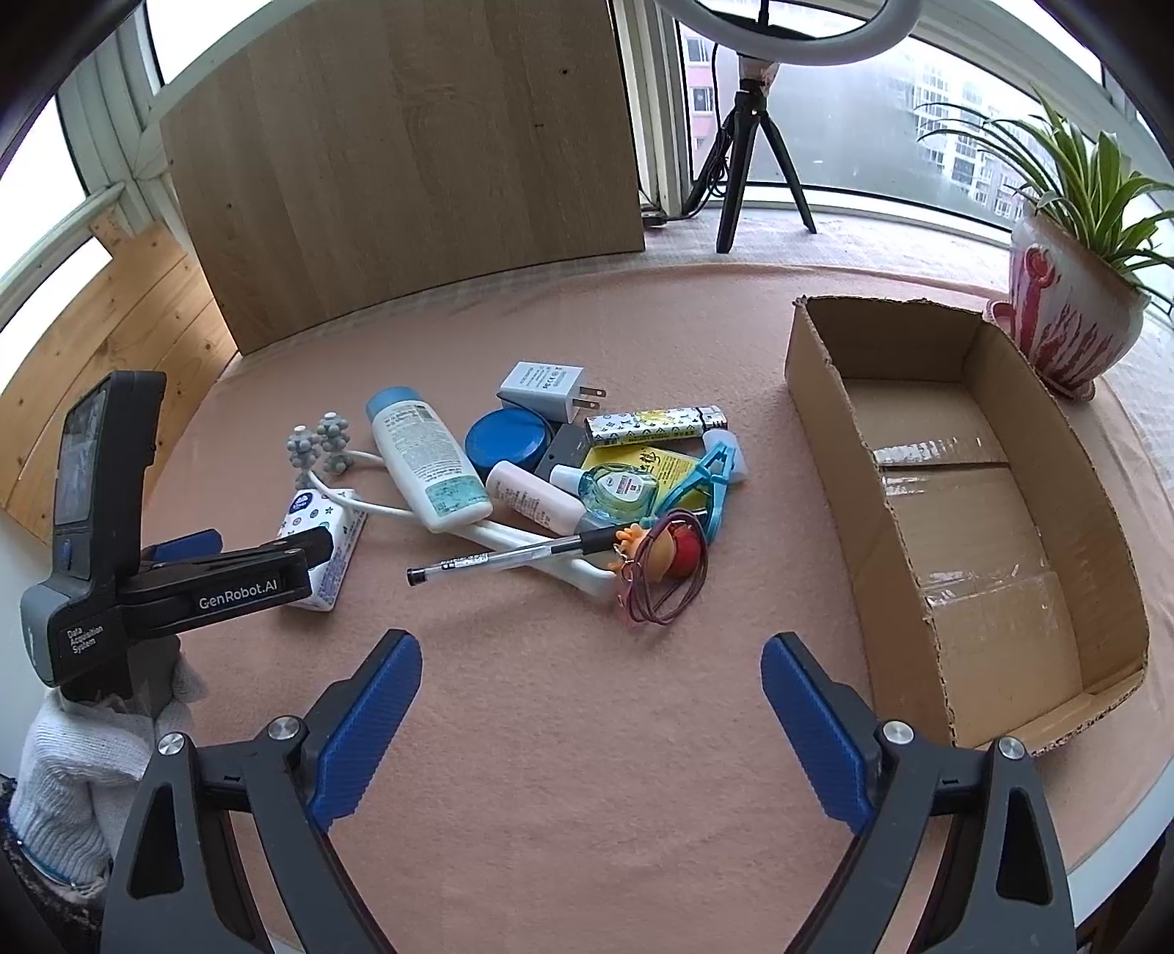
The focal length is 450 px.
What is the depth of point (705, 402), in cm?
27.7
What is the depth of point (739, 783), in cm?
16.0
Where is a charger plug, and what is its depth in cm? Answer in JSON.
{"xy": [552, 392], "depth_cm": 26.7}
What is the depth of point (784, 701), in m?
0.09
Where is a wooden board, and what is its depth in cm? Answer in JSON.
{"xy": [376, 150], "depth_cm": 31.2}
